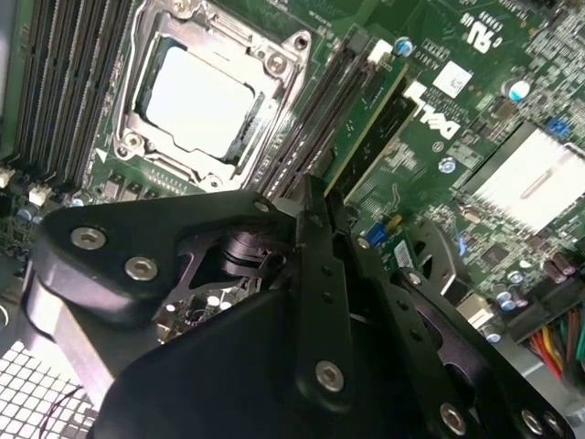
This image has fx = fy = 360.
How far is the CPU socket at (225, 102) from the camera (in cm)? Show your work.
Real size: about 7.9 cm
Edges: (123, 72), (284, 119)
Size in pixels = sqrt((284 - 123)^2 + (119 - 72)^2) = 168 px
Depth = focal length * real size / size in pixels = 360 * 7.9 / 168 = 16.9 cm
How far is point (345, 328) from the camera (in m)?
0.075
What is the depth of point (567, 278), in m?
0.201
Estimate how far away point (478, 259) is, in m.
0.212
